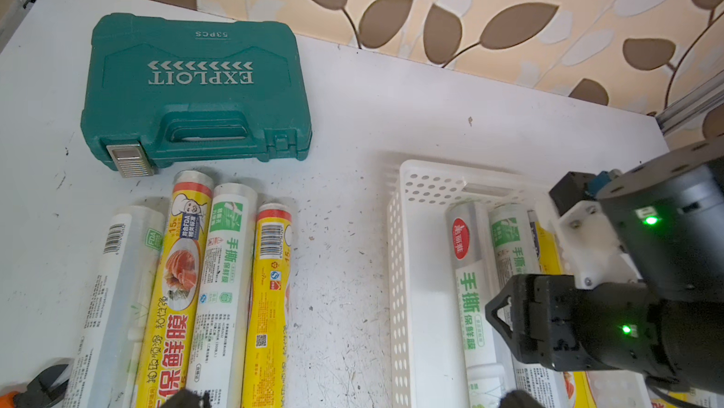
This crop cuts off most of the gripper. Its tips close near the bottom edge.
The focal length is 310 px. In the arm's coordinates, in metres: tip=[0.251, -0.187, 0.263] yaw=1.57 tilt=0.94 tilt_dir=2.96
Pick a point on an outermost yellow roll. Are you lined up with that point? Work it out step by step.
Outermost yellow roll: at (265, 313)
Where the gripper would land if lowered vertically: (293, 393)
Error right in the image: about -0.036 m
Error up in the image: about 0.067 m
Image right, in the arm's axes = (cos(yaw), sin(yaw)) = (cos(1.57), sin(1.57)) = (0.001, 1.000)
Image up, in the arm's axes = (-sin(yaw), cos(yaw)) = (-1.000, 0.001)
Move = error right * image right + error up * image up = -0.036 * (0.001, 1.000) + 0.067 * (-1.000, 0.001) = (-0.067, -0.036) m
New position = tip + move = (0.251, -0.187) + (-0.067, -0.036) = (0.184, -0.223) m
Length of the move = sqrt((-0.067)^2 + (-0.036)^2) = 0.076 m
Lined up (within 0.02 m)? 0.076 >= 0.02, so no
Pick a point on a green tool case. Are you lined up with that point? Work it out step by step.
Green tool case: at (197, 82)
Where the gripper would land if lowered vertically: (293, 393)
Error right in the image: about -0.143 m
Error up in the image: about 0.313 m
Image right, in the arm's axes = (cos(yaw), sin(yaw)) = (cos(1.57), sin(1.57)) = (0.001, 1.000)
Image up, in the arm's axes = (-sin(yaw), cos(yaw)) = (-1.000, 0.001)
Move = error right * image right + error up * image up = -0.143 * (0.001, 1.000) + 0.313 * (-1.000, 0.001) = (-0.313, -0.143) m
New position = tip + move = (0.251, -0.187) + (-0.313, -0.143) = (-0.062, -0.330) m
Length of the move = sqrt((-0.313)^2 + (-0.143)^2) = 0.344 m
Lined up (within 0.02 m)? 0.344 >= 0.02, so no
